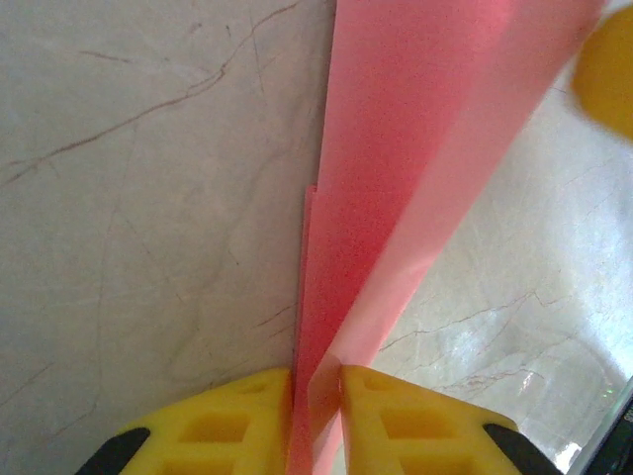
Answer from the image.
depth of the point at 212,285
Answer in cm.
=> 7.7 cm or so.
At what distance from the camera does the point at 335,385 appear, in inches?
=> I'd say 3.8 in.
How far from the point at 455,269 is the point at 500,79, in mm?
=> Roughly 61 mm.
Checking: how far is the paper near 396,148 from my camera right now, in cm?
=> 9.3 cm or so.
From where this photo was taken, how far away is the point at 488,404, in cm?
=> About 16.1 cm from the camera.
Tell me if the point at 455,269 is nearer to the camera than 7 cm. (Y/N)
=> N.
